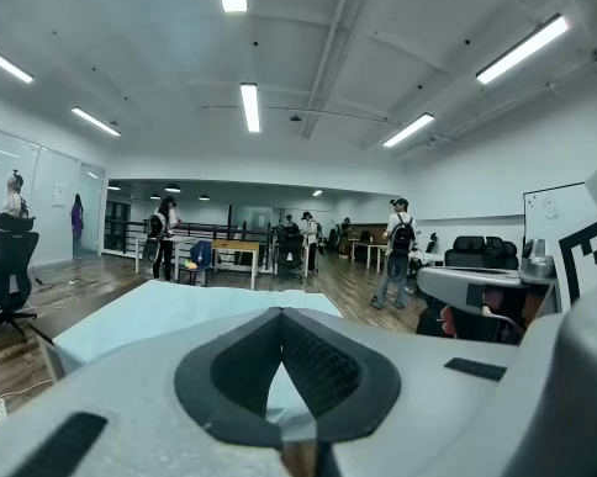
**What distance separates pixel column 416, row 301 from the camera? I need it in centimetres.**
The depth is 301.1cm.

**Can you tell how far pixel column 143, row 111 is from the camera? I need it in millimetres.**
The camera is 2728mm from pixel column 143, row 111.

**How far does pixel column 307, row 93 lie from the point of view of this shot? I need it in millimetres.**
2704mm, roughly.

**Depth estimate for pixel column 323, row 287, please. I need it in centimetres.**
It's roughly 362.9cm from the lens.

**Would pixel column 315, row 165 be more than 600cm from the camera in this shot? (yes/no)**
no

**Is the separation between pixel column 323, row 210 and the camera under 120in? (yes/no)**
no

